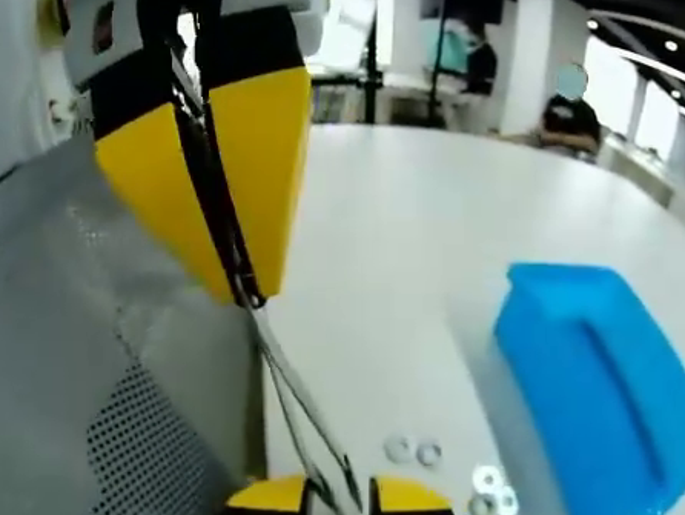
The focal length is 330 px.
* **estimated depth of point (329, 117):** 2152mm
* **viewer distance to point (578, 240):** 341mm
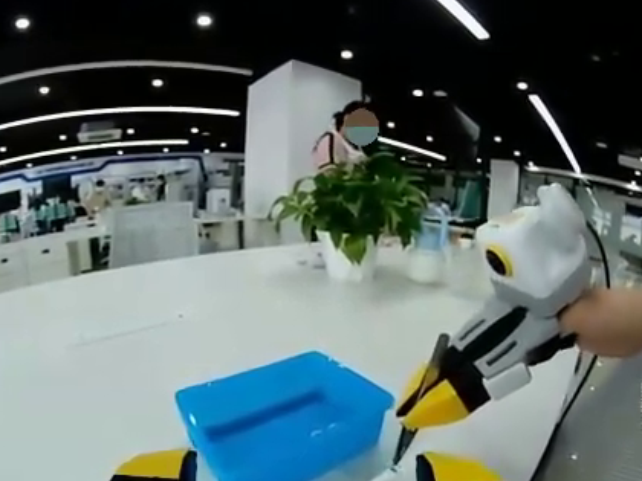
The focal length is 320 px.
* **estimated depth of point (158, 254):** 1537mm
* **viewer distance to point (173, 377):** 354mm
